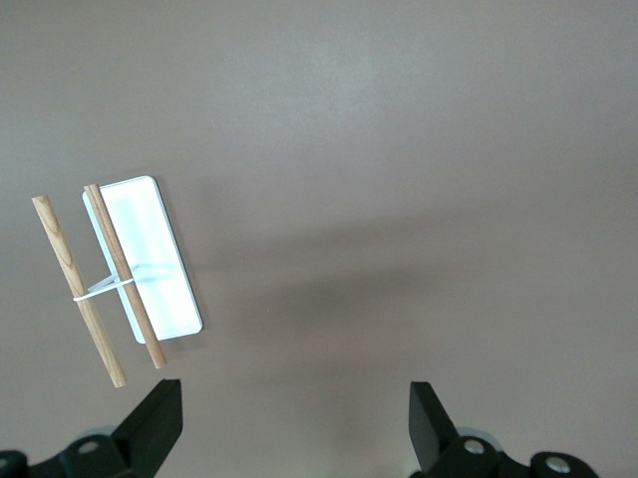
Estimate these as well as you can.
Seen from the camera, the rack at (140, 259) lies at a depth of 55.7cm.
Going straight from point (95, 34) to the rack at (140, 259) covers 29.9cm.
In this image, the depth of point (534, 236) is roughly 53.0cm.
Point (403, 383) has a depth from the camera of 59.5cm.
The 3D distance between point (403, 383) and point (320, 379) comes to 12.8cm.
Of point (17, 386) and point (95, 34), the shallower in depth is point (95, 34).
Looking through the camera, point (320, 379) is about 59.9cm away.
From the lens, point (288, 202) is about 53.2cm away.
